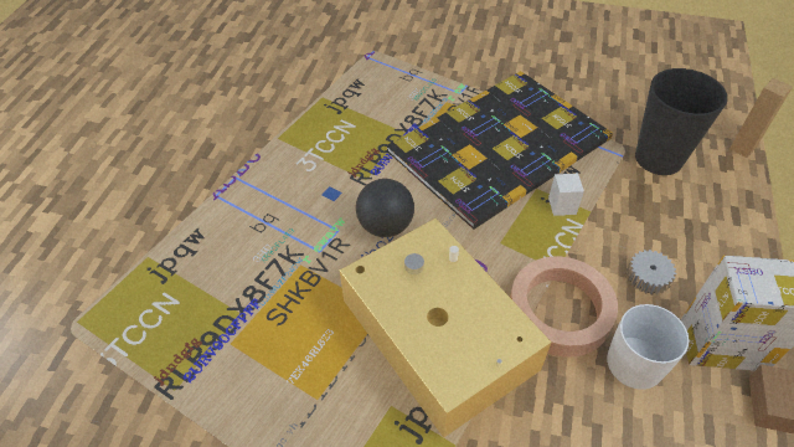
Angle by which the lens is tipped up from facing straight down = 39°
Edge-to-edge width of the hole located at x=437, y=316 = 0.8 inches
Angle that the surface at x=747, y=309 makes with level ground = 89°
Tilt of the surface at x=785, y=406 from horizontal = 0°
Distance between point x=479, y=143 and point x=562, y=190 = 5.6 inches
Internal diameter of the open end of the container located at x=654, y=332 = 2.3 inches
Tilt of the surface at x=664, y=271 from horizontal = 0°
